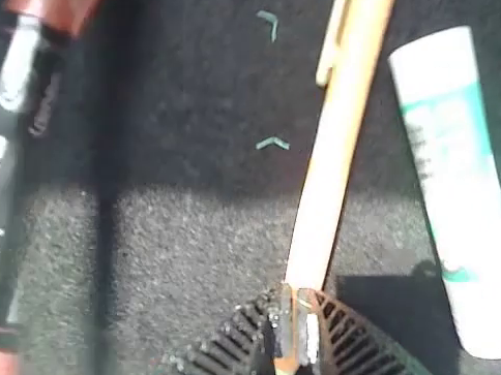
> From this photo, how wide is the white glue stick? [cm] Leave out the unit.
2.1
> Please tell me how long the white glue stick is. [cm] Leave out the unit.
9.7
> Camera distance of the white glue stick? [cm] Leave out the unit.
12.6
